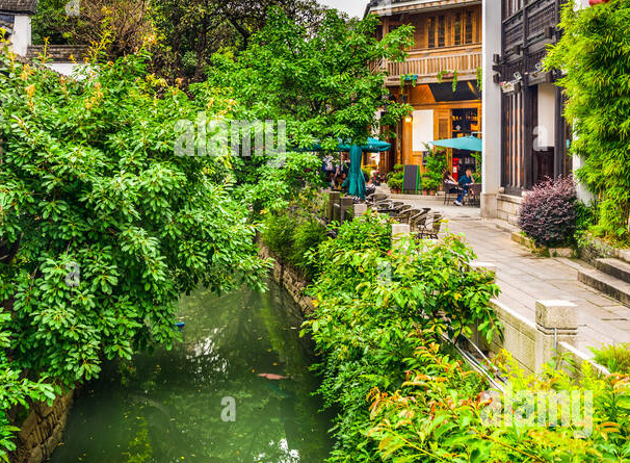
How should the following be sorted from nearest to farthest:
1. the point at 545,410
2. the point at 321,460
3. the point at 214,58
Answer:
the point at 545,410, the point at 321,460, the point at 214,58

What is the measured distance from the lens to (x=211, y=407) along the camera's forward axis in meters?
10.1

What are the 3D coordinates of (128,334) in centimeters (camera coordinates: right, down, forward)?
(-205, 112, 737)

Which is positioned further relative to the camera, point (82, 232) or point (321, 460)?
point (321, 460)

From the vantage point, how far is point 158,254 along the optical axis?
24.5 feet

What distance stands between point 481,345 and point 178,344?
722 centimetres

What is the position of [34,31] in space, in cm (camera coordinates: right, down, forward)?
(-1091, -776, 2521)

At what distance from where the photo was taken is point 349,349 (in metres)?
7.40

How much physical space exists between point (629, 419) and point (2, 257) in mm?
9200

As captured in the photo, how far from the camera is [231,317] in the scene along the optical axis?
15.2m

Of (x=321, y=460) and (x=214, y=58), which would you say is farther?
(x=214, y=58)

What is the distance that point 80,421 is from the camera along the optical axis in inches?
360

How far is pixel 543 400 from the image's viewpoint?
329 centimetres

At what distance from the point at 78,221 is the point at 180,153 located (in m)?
1.58

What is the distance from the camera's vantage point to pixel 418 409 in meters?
4.67

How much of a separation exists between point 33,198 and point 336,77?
10.4 meters

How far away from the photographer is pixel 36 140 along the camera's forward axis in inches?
275

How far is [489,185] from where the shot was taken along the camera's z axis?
741 inches

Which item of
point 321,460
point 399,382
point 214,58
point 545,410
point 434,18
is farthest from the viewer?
point 434,18

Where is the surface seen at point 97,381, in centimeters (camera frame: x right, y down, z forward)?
(-335, 229, 1034)

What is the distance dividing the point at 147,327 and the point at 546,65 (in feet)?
27.0

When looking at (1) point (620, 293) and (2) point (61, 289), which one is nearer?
(2) point (61, 289)

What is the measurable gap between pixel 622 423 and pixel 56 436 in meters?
7.52
